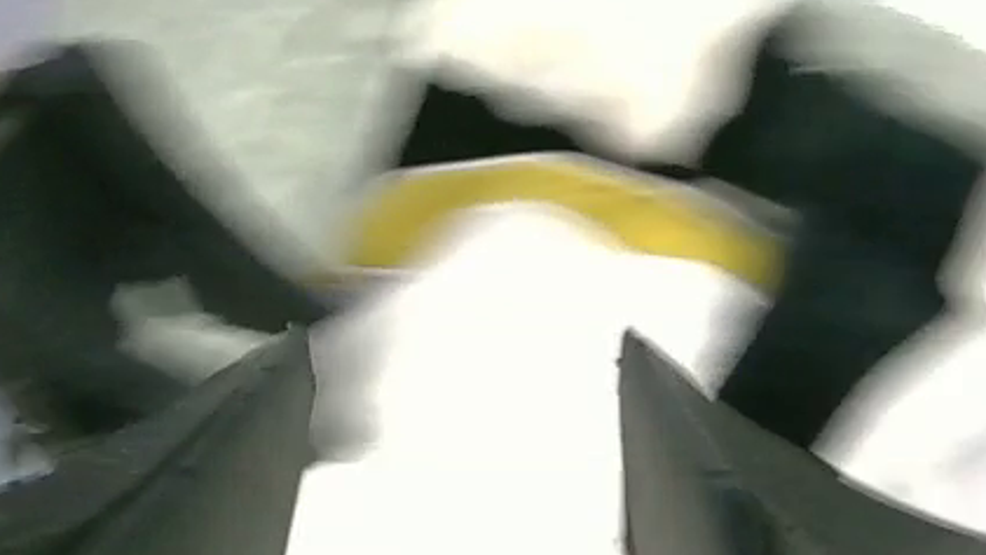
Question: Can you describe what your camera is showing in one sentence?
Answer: It's a blurry close-up of something white with a curved yellow band behind it and dark shapes around it, seen between two grey gripper fingers.

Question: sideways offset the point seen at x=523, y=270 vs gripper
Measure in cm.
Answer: 1.3 to the right

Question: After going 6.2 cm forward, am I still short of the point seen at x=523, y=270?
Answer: yes

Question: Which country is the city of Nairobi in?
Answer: Nairobi is in Kenya.

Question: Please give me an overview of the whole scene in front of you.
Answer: My two grey gripper fingers come in from the lower corners, with a very bright white area between them. A curved yellow band arcs above the white area, and large dark shapes lie to the left and right. The picture is badly blurred and overexposed, so I can't tell exactly what these things are.

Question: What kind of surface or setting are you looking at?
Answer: I can't tell for sure, because the background is just a blur of pale, greyish-green and white areas.

